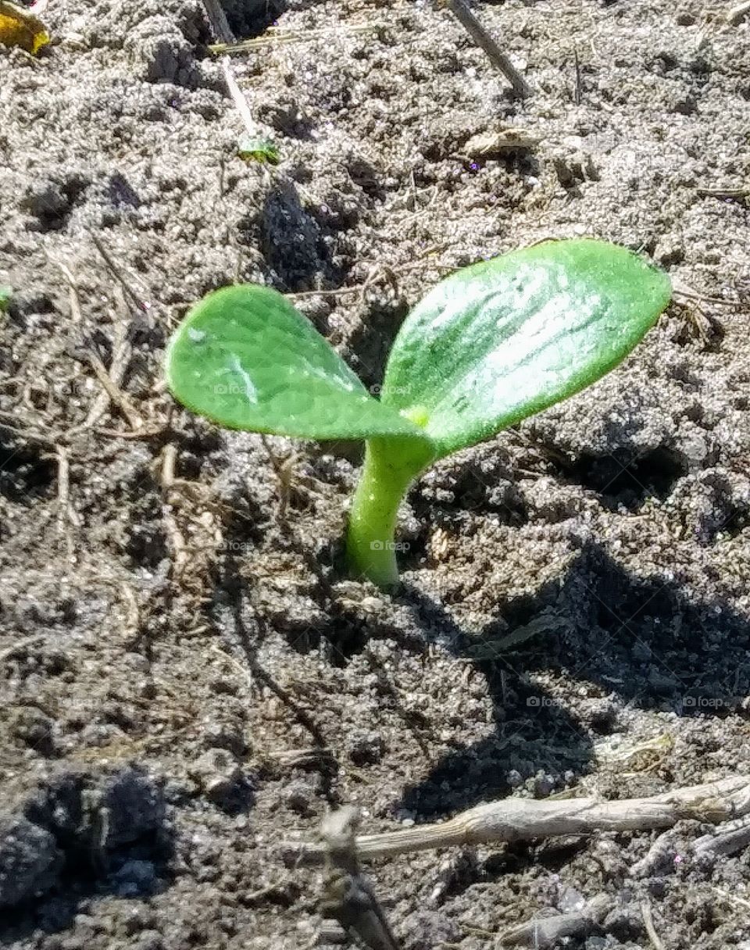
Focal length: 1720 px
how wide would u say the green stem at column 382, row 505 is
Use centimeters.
I'd estimate 0.6 cm.

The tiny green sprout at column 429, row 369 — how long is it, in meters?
It's 0.064 m long.

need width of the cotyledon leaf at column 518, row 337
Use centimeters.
Looks like 2.1 cm.

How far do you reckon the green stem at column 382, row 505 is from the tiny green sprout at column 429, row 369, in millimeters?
Roughly 20 mm in a straight line.

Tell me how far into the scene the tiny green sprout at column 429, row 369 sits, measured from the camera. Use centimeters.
That's 23.3 cm.

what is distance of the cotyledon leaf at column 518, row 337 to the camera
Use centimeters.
23.0 cm from the camera.

